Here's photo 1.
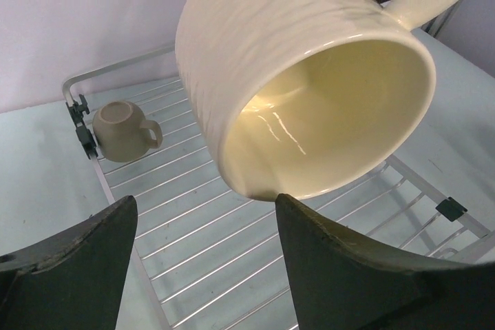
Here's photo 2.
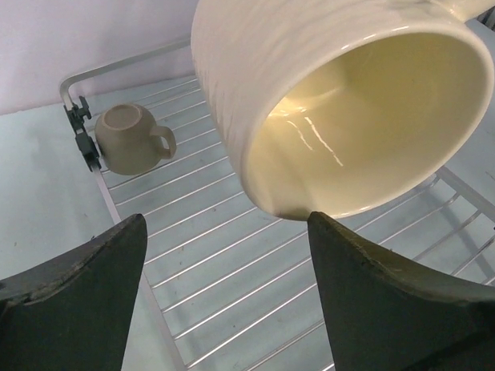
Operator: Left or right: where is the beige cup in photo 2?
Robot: left
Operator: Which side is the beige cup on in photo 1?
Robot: left
